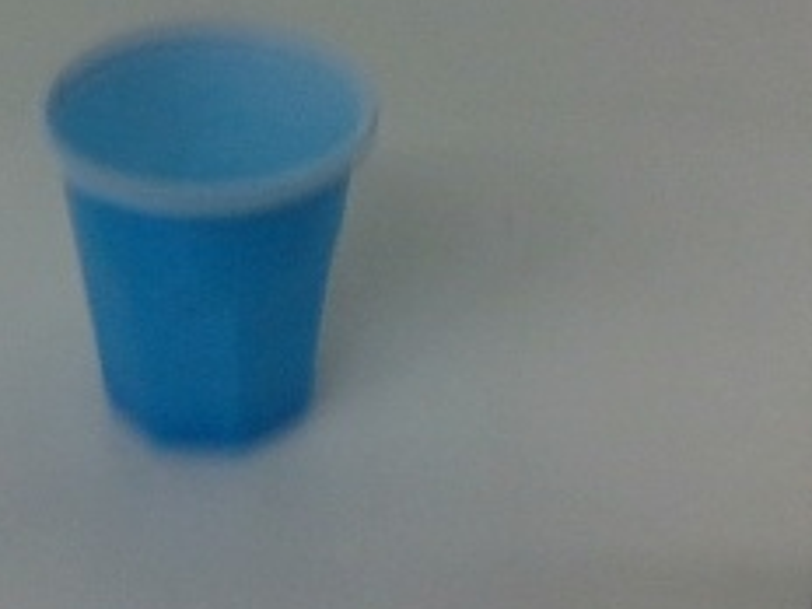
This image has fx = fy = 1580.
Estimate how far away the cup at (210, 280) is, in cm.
35.4
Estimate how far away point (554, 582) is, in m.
0.328
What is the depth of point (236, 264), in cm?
32.1
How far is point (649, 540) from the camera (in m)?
0.339
